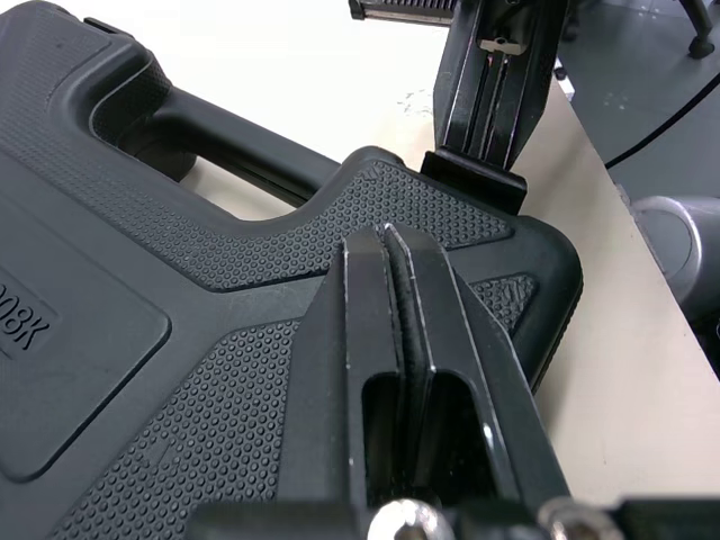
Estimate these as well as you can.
Who is nearer to the camera, the surface at (x=281, y=201) or the surface at (x=129, y=320)?
The surface at (x=129, y=320)
Which of the surface at (x=640, y=324) and the surface at (x=483, y=46) is at the greater distance from the camera?
The surface at (x=640, y=324)
Give me the range from the camera to the surface at (x=29, y=54). I need it in cm.
14.9 centimeters
what is distance of the surface at (x=633, y=371) to the camera
I need it in cm.
14.8 centimeters
